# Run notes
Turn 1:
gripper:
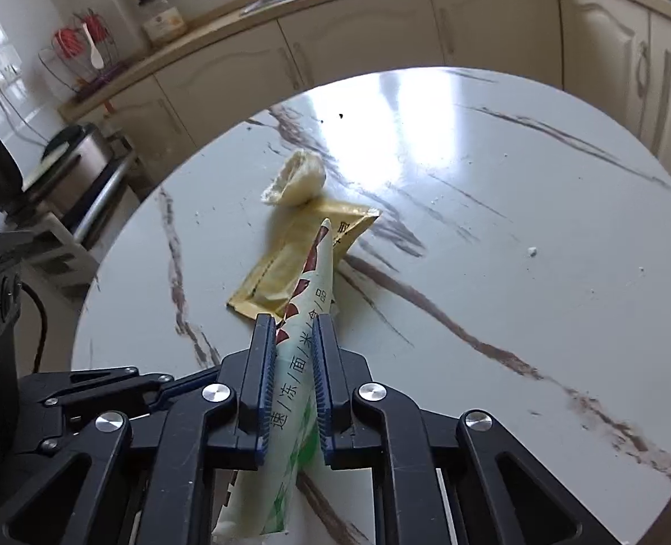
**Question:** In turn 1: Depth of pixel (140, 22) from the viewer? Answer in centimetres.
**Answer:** 101.0 centimeters

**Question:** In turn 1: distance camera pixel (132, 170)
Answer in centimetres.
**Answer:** 93.3 centimeters

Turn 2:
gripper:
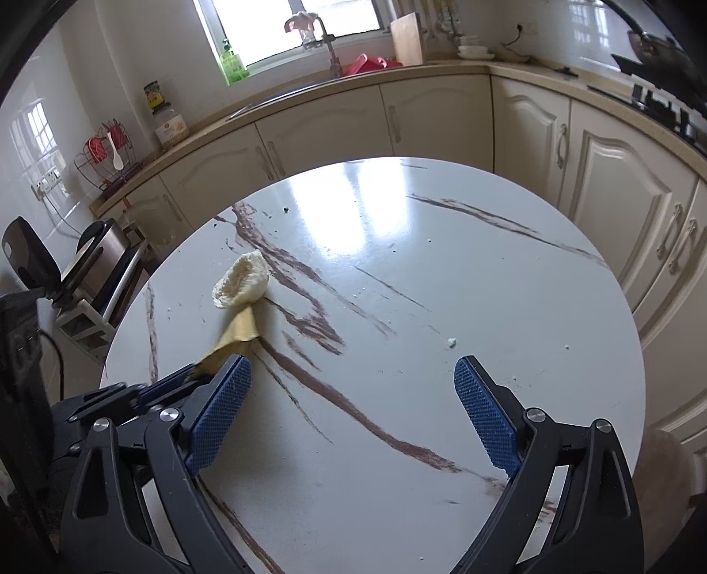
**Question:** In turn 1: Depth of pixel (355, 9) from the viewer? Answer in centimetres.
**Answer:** 73.7 centimeters

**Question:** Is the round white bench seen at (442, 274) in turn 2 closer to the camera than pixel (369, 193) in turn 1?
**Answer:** Yep

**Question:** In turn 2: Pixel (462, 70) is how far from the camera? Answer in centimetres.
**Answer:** 68.6 centimeters

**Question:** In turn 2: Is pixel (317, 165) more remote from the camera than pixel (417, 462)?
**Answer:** Yep

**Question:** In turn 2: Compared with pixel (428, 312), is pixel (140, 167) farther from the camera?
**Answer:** Yep

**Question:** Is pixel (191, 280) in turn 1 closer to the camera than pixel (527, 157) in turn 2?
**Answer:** Yep

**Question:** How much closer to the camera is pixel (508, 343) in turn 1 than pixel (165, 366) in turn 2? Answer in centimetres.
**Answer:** 4.5 centimeters

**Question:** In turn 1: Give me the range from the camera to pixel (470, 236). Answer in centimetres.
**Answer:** 22.2 centimeters

